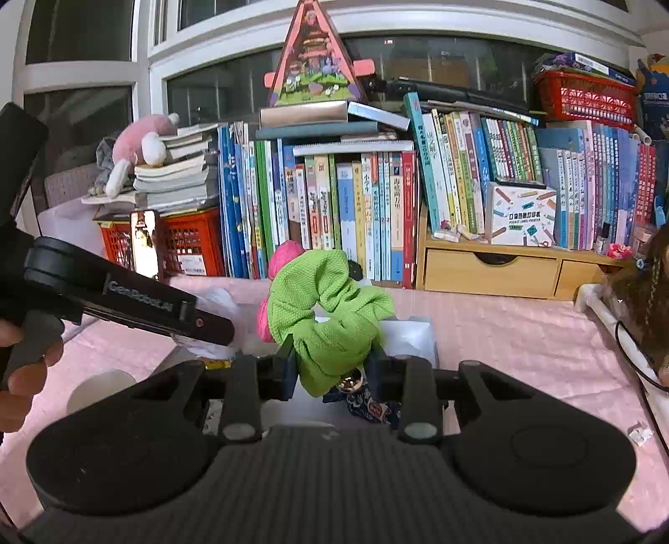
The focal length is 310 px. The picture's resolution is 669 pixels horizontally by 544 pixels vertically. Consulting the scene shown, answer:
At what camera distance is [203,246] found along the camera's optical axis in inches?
22.38

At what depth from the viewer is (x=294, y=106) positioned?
1.640 feet

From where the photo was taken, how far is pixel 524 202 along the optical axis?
1.382 feet

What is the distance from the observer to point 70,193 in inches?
21.46

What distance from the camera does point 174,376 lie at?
0.251ft

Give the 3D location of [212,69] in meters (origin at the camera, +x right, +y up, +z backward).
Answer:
(-0.336, 0.557, -0.710)

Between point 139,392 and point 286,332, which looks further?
point 286,332

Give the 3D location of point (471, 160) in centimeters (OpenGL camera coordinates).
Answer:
(24.0, 18.0, -47.5)

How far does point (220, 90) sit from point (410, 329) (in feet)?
2.717

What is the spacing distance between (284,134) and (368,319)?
17.79 inches

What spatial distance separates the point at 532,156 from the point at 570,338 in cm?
31.0

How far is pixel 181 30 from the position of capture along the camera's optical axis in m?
0.657

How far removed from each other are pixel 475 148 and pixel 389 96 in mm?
176

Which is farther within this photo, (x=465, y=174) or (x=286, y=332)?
(x=465, y=174)

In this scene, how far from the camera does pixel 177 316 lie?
0.133 metres

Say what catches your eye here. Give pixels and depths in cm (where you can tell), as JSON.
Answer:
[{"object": "pink scrunchie", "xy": [282, 260]}, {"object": "green scrunchie", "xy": [330, 310], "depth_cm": 14.5}, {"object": "white bowl", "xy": [100, 387], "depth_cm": 20.4}]

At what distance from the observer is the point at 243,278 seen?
586 millimetres

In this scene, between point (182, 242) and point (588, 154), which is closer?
point (588, 154)
